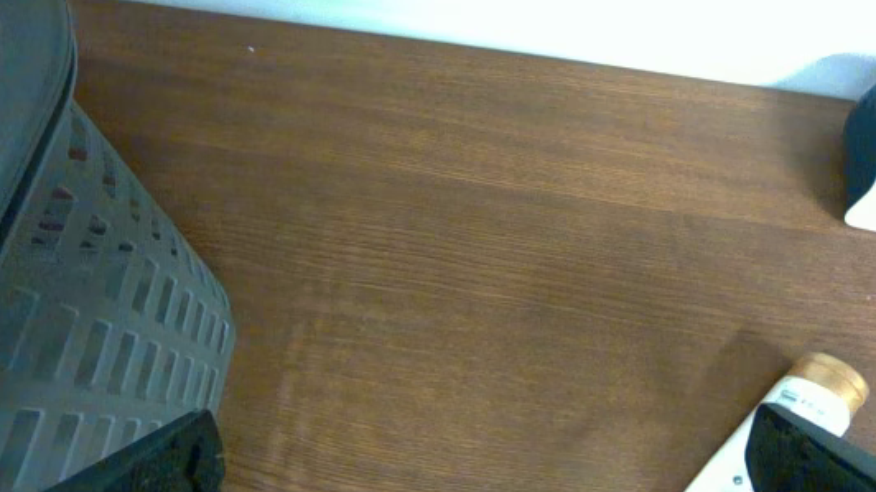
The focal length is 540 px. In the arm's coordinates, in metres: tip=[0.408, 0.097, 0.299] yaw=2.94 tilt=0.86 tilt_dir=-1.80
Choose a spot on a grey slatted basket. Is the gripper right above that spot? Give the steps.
Grey slatted basket: at (97, 326)
Where the gripper would land: (471, 466)
Offset right in the image: about -0.158 m
Offset up in the image: about 0.049 m
Image right, in the arm's axes = (cos(yaw), sin(yaw)) = (cos(2.94), sin(2.94)) = (-0.980, 0.200)
Image up, in the arm's axes = (-sin(yaw), cos(yaw)) = (-0.200, -0.980)
Move = offset right * image right + offset up * image up = -0.158 * (-0.980, 0.200) + 0.049 * (-0.200, -0.980) = (0.145, -0.080) m
New position = tip + move = (0.408, 0.097) + (0.145, -0.080) = (0.553, 0.017) m
Distance to move = sqrt(0.145^2 + (-0.080)^2) = 0.166 m
Lined up (within 0.02 m)? 0.166 >= 0.02, so no
